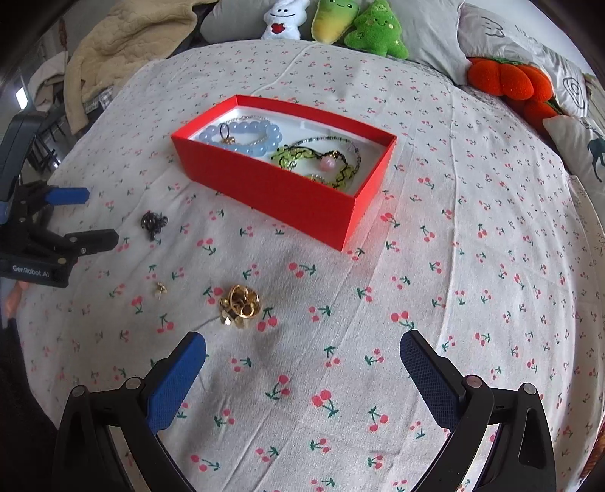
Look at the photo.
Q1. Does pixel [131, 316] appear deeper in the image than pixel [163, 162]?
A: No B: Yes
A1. A: No

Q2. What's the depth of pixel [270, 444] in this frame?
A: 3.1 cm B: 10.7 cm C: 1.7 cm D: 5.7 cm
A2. B: 10.7 cm

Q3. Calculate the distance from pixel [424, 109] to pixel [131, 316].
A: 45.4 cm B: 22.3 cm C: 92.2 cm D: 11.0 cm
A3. A: 45.4 cm

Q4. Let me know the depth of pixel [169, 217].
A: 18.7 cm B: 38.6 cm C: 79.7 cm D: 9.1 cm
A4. A: 18.7 cm

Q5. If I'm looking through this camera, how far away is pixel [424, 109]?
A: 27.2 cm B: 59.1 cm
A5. A: 27.2 cm

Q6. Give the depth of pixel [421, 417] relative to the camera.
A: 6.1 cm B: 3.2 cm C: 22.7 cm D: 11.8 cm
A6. D: 11.8 cm

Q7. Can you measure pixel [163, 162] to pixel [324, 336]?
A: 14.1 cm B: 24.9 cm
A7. B: 24.9 cm

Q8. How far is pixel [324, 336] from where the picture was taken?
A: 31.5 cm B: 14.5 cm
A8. B: 14.5 cm

